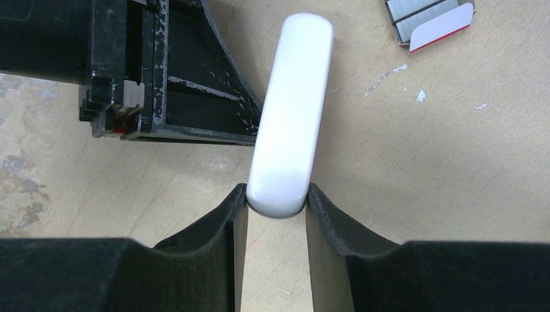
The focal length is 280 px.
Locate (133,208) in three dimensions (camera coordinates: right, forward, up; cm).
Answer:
(-11.3, 21.5, -3.6)

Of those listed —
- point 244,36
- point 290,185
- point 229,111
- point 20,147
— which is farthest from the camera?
point 20,147

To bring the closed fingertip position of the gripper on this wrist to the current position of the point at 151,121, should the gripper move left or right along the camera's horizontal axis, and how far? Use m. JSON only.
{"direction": "left", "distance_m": 0.051}

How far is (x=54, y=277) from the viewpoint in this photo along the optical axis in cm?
3.2

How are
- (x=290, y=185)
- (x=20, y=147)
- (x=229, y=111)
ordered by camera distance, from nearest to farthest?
1. (x=290, y=185)
2. (x=229, y=111)
3. (x=20, y=147)

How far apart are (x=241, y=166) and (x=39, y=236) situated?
0.605 feet

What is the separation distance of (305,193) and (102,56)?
0.095 metres

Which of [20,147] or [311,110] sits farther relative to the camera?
[20,147]

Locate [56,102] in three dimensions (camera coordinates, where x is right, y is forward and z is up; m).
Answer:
(-0.164, 0.203, 0.043)

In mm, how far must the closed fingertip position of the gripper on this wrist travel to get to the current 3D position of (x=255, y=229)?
70

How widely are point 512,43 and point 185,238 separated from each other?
8.08 inches

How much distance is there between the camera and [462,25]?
0.153 metres

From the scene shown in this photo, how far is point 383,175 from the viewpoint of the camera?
189mm

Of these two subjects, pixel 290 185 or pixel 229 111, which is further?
pixel 229 111

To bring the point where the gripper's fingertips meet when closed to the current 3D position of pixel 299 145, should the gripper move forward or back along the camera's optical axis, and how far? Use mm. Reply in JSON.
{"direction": "back", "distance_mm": 20}

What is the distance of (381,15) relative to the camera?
16.8 centimetres

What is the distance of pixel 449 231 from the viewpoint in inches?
7.56

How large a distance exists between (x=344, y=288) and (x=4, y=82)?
27.2 centimetres

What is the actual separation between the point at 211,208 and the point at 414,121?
152mm

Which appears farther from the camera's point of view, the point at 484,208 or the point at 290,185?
the point at 484,208

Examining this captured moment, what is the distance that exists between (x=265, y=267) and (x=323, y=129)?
0.112m

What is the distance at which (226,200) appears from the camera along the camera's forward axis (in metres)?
0.115

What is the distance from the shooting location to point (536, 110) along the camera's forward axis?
0.558 feet

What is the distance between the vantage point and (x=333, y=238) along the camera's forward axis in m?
0.078

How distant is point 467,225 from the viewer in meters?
0.190

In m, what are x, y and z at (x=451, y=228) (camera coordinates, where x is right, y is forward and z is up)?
(0.117, 0.192, -0.046)

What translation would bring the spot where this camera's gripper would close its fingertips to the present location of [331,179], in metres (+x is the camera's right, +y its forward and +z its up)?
(0.036, 0.044, 0.002)
